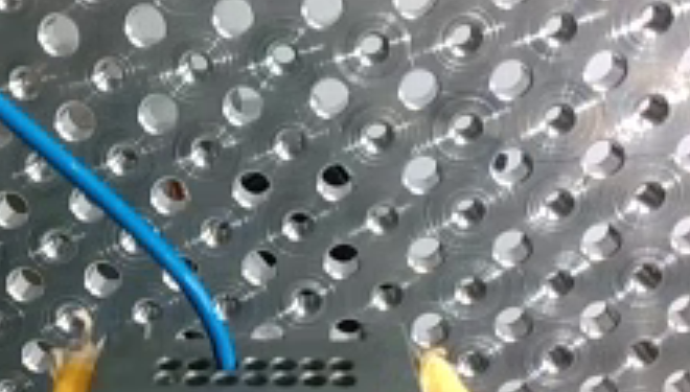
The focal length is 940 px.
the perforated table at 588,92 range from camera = 22.1 cm.
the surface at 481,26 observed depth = 21.5 cm.
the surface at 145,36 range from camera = 21.3 cm.
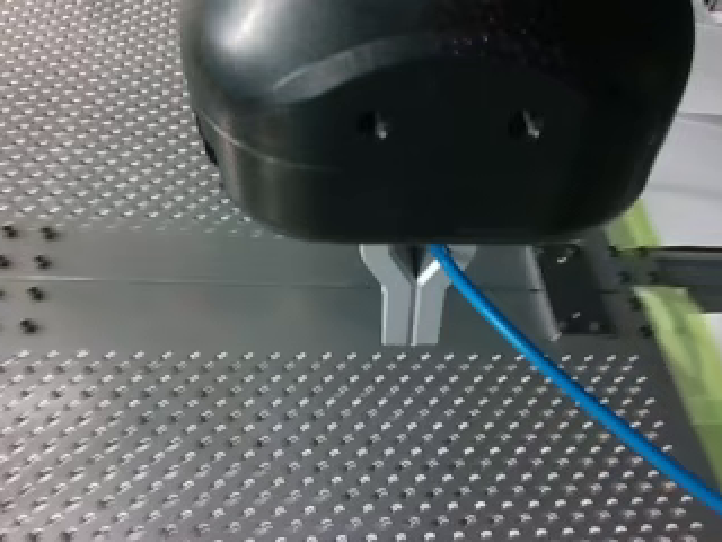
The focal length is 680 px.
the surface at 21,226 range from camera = 56.4 cm.
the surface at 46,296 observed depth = 52.7 cm.
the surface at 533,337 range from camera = 57.4 cm.
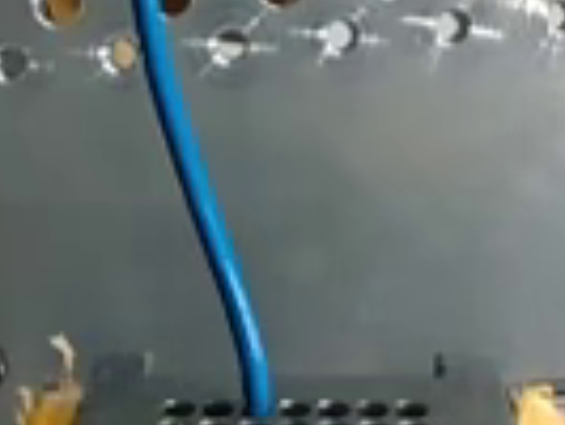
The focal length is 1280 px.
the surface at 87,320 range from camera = 23.8 cm.
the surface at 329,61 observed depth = 23.3 cm.
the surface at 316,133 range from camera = 23.5 cm.
